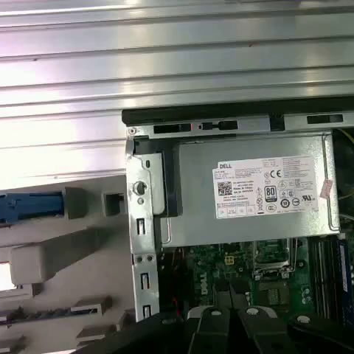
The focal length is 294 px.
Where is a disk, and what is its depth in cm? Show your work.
Location: (17, 208)
Opposite edges: (18, 193), (20, 220)
Size in pixels = sqrt((20 - 18)^2 + (220 - 193)^2) = 27 px
Physical size: about 2.4 cm
Depth = focal length * physical size / size in pixels = 294 * 2.4 / 27 = 26.1 cm
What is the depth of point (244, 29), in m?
0.391
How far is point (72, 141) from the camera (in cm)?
37.9
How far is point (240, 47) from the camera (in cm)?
39.0
